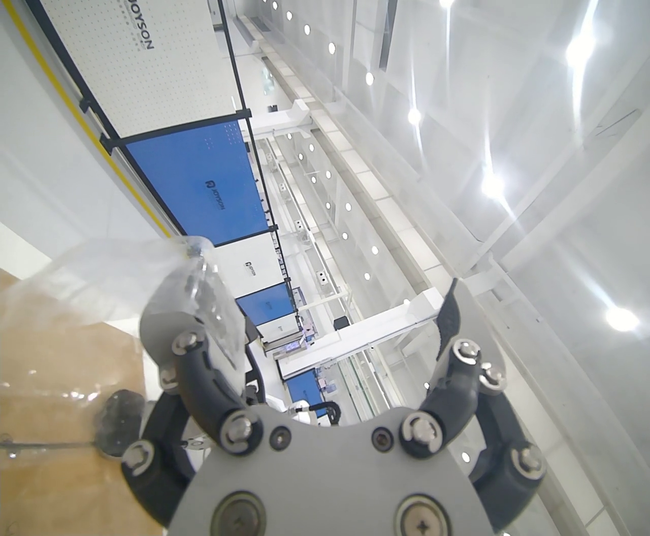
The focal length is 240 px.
Tell me: the point at (230, 91) or the point at (82, 374), which is nearer the camera?
the point at (82, 374)
Tell me: the point at (252, 209) or the point at (106, 437), which is nearer the camera?
the point at (106, 437)
Tell me: the point at (233, 267) or the point at (154, 24), which is nearer the camera?
the point at (154, 24)
How far does the camera sit from the point at (237, 202)? Report lengths in m.
2.68 meters
